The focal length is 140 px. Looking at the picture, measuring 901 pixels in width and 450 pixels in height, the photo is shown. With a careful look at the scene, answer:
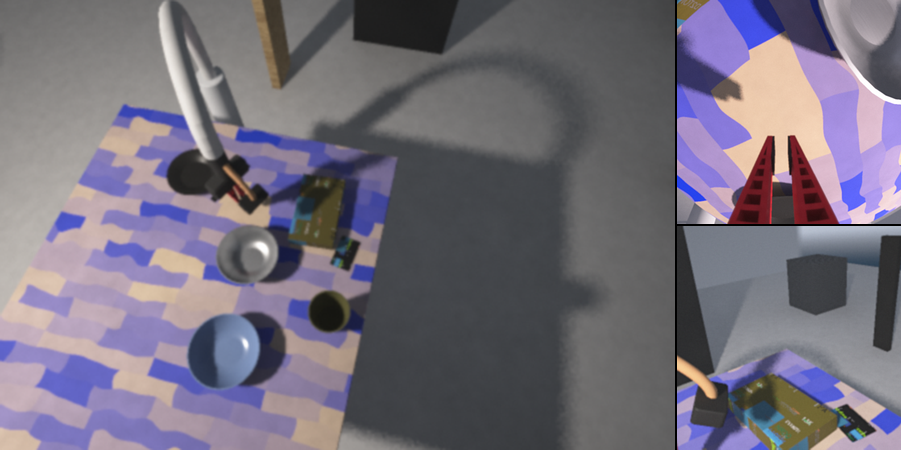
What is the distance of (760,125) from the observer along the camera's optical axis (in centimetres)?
14.8

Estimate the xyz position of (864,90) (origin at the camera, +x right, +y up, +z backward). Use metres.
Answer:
(0.082, 0.023, -0.139)

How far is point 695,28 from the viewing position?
0.101 meters

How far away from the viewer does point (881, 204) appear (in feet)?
0.889

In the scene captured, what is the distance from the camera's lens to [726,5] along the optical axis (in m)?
0.096

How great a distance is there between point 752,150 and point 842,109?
0.112 meters

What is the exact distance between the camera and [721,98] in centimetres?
13.2

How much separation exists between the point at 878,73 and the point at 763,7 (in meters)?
0.119

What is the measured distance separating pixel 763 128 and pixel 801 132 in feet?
0.132

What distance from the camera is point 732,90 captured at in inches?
5.12

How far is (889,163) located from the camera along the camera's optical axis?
19.5 centimetres

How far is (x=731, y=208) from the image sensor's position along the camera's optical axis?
0.221m

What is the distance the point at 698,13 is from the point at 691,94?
86 mm

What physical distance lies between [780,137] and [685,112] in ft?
0.381

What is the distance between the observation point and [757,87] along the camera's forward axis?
0.131 m

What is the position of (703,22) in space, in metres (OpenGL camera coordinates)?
(-0.079, 0.085, -0.100)

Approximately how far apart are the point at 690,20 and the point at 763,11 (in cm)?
7.4

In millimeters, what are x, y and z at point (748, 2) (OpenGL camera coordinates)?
(-34, 98, -97)
